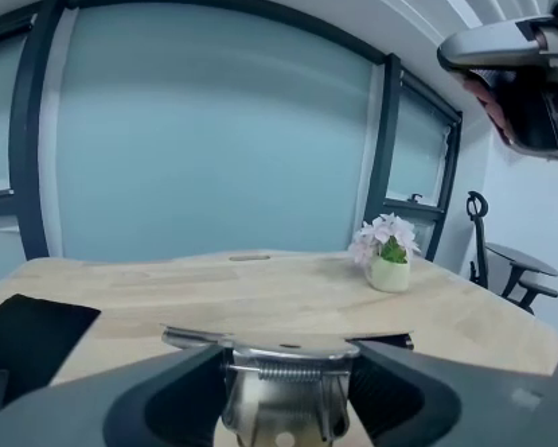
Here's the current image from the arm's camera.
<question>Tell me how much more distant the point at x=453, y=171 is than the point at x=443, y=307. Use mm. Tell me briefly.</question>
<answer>Depth difference is 932 millimetres.</answer>
